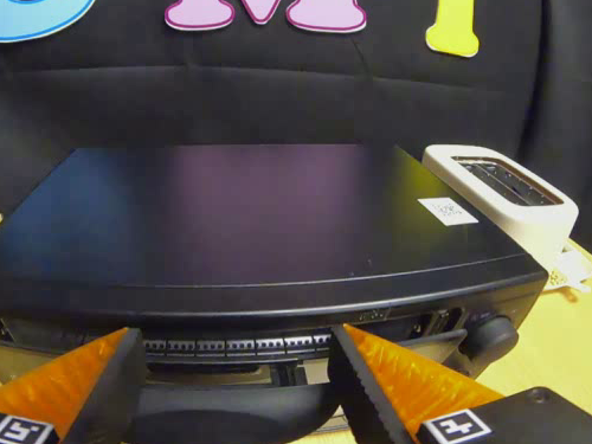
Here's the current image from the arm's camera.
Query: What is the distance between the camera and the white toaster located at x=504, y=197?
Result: About 36.0 cm.
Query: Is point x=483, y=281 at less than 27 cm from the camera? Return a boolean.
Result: True
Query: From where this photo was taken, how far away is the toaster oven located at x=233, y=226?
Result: About 21.1 cm.
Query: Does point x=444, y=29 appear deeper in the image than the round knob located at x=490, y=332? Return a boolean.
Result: True
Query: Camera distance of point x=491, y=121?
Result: About 84.1 cm.
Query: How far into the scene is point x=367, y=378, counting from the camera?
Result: About 11.1 cm.
